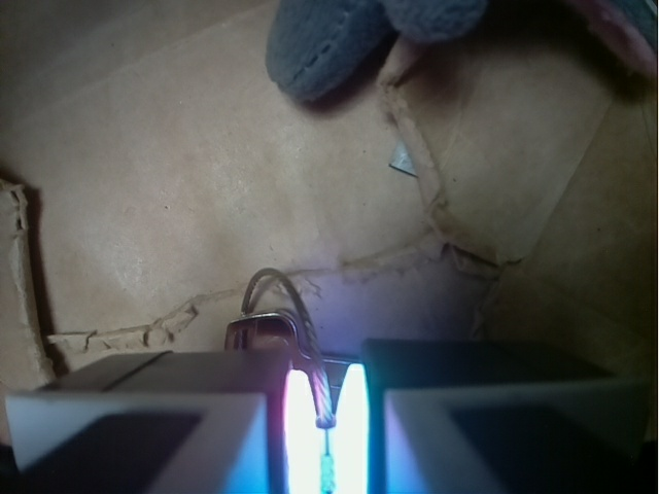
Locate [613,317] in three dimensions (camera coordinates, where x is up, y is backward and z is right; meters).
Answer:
(-0.015, -0.074, 0.071)

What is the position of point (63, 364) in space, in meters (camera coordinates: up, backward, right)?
(-0.030, -0.084, -0.066)

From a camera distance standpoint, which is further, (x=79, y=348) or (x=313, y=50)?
(x=79, y=348)

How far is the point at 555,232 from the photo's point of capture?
74 millimetres

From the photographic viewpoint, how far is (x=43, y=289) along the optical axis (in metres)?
0.084

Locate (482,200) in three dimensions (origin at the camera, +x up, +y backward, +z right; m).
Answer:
(0.012, -0.075, 0.038)

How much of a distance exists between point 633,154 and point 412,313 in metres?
0.062

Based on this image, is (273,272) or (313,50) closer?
(313,50)

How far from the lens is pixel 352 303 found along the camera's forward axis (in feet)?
0.263

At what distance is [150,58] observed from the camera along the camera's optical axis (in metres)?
0.076

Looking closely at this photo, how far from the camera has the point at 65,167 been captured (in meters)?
0.081

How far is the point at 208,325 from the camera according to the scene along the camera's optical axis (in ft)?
0.272

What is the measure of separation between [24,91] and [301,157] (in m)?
0.073

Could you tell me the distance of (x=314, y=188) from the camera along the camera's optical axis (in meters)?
0.078

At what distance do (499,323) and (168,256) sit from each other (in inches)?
3.15

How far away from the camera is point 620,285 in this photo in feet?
0.240

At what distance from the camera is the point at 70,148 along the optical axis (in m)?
0.080

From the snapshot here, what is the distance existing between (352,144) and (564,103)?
0.048 meters

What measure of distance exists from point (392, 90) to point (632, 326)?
3.13 inches

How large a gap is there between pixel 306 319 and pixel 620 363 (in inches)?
3.04
